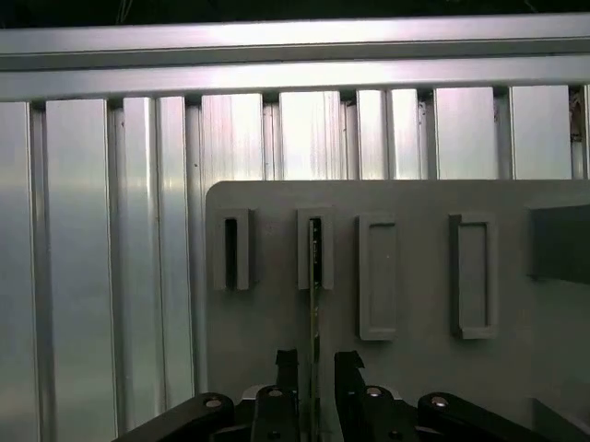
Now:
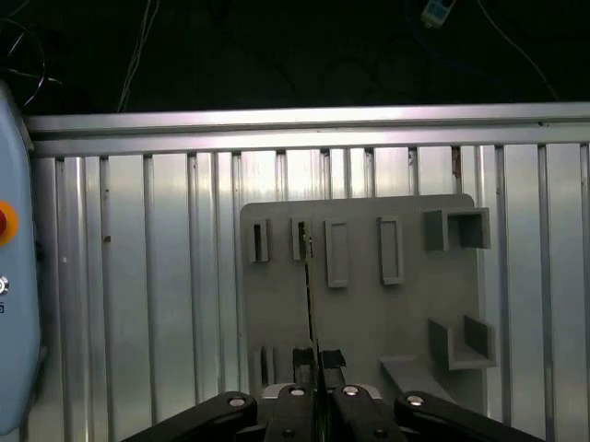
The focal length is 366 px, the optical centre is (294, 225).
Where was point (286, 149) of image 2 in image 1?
[280, 92]
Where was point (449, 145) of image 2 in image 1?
[565, 85]
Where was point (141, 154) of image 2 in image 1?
[28, 100]
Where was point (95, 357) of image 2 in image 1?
out of view
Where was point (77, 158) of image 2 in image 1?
out of view
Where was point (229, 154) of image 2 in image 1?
[180, 99]
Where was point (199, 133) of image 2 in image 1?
[129, 65]
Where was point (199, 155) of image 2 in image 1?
[129, 101]
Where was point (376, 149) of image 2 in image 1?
[438, 91]
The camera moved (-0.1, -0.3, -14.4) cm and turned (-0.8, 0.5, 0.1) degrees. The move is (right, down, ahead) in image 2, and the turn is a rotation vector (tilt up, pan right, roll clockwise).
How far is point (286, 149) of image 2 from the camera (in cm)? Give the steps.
In image 1: (280, 92)
Lens distortion: small
Corrected for the turn = (280, 92) rotated by (0.8, -0.5, -0.1) degrees = (276, 86)
Shift in y = 86 − 149 = -63 px
Pixels from centre = 86 − 225 = -139 px
Depth = (focal length × move down − pixels from centre × move ahead) ÷ shift = (366 × (-0.3) − (-139) × (-14.4)) ÷ (-63) = (-109.8 − 2001.6) ÷ (-63) = -2111.4 ÷ (-63) = 33.5 cm
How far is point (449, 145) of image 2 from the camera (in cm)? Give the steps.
In image 1: (565, 85)
Lens distortion: small
Corrected for the turn = (565, 85) rotated by (0.8, -0.5, -0.1) degrees = (561, 80)
Shift in x = 561 − 449 = 112 px
Pixels from centre = 561 − 294 = 267 px
Depth = (focal length × move right − pixels from centre × move ahead) ÷ shift = (366 × (-0.1) − 267 × (-14.4)) ÷ 112 = (-36.6 − (-3844.8)) ÷ 112 = 3808.2 ÷ 112 = 34.0 cm
